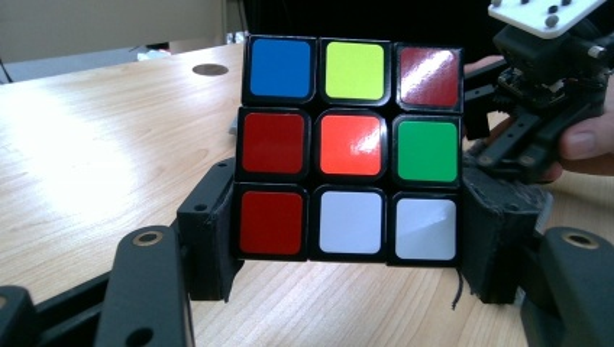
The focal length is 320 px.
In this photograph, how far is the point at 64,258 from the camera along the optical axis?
178mm

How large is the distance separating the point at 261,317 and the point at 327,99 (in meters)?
0.126

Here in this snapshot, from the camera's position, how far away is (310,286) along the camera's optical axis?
181mm

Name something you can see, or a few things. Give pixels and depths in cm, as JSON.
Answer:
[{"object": "cube", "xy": [351, 148], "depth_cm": 8.4}]

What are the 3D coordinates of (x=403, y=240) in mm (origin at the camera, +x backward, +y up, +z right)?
(-83, -18, 26)

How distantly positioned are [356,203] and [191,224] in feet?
0.136

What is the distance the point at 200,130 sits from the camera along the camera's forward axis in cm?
30.5

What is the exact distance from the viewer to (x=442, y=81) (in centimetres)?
8.5

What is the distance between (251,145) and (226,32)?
193.3 centimetres

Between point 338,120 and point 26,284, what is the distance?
188 mm

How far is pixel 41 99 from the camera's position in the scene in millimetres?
323

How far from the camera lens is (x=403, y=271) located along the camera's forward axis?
19.7cm

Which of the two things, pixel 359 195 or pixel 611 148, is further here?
pixel 611 148

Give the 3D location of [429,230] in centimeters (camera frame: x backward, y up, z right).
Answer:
(-8.3, -1.5, 3.2)

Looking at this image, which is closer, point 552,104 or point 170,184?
point 552,104

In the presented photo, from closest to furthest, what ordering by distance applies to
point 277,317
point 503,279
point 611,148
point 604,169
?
1. point 503,279
2. point 277,317
3. point 611,148
4. point 604,169

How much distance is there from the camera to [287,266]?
0.625 ft

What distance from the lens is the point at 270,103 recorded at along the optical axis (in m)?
0.086
